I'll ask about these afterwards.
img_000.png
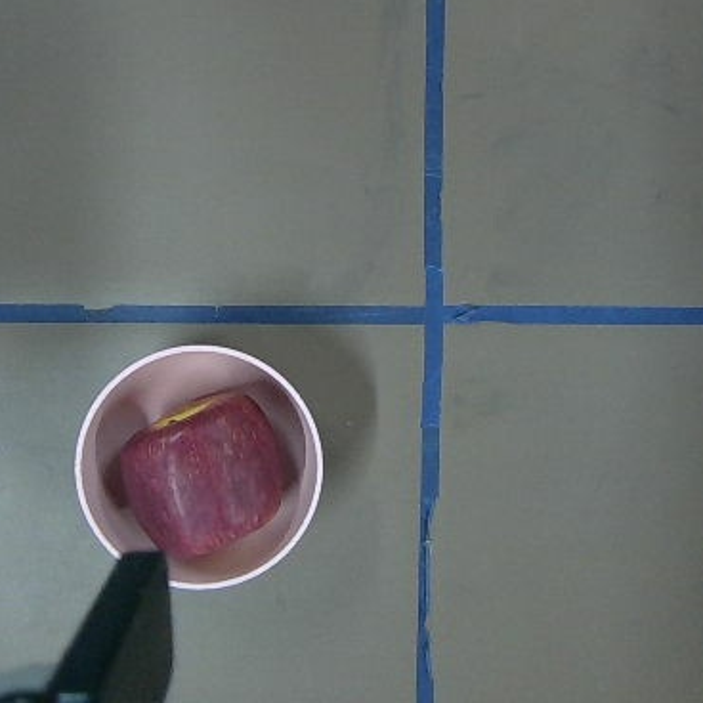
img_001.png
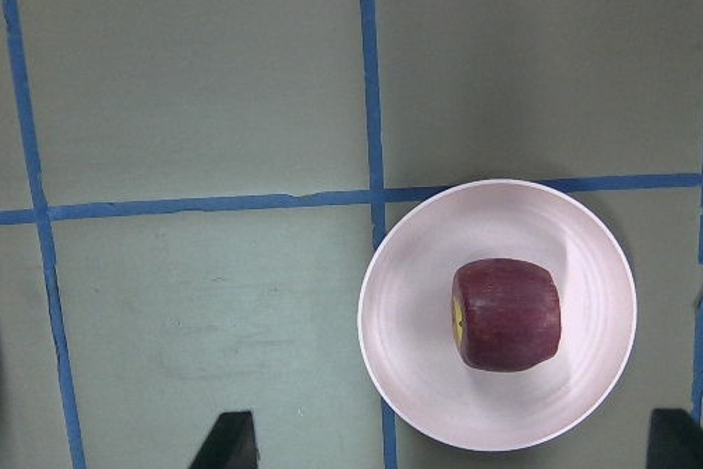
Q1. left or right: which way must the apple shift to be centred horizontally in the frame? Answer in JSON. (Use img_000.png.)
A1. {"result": "right"}

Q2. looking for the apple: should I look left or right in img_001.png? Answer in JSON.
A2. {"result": "right"}

